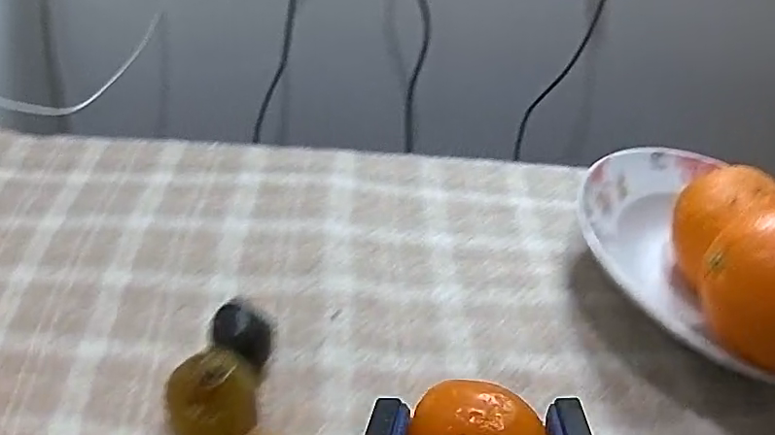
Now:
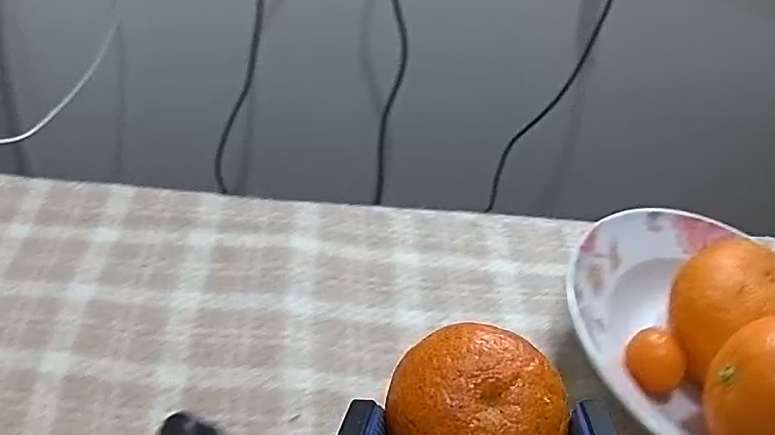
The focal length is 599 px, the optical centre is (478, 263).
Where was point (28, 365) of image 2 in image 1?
[90, 281]
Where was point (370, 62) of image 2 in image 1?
[396, 40]
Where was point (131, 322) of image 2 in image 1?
[186, 245]
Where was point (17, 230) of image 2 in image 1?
[78, 178]
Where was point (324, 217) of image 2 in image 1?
[358, 161]
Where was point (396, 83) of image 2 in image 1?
[420, 58]
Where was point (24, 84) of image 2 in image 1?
[71, 71]
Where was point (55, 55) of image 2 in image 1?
[101, 42]
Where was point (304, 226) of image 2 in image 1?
[341, 169]
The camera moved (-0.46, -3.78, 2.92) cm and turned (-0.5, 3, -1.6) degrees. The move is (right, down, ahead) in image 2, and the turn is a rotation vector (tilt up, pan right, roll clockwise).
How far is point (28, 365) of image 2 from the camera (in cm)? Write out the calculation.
In image 1: (90, 281)
Lens distortion: too large to triangulate
Estimated depth: about 17.6 cm
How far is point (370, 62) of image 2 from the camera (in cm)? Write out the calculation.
In image 1: (396, 40)
Lens distortion: too large to triangulate
Estimated depth: about 43.9 cm
